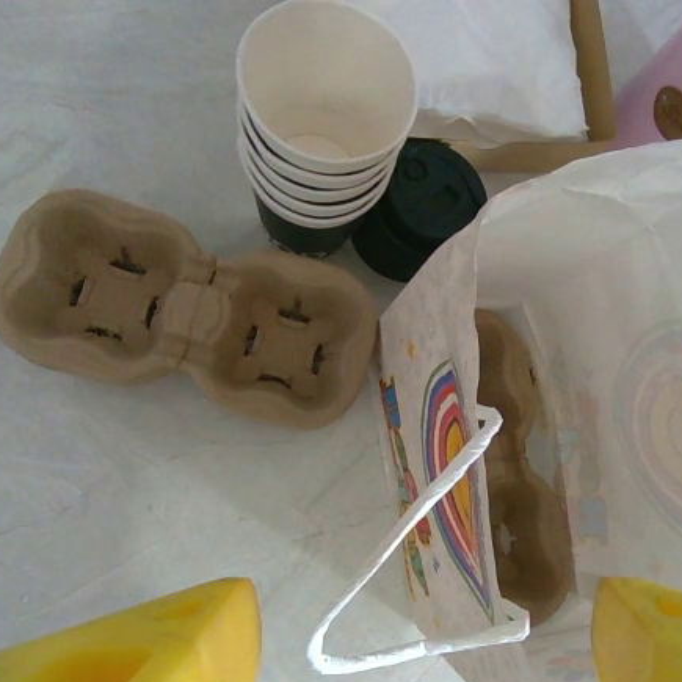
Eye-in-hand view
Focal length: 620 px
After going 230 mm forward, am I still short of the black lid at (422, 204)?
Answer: yes
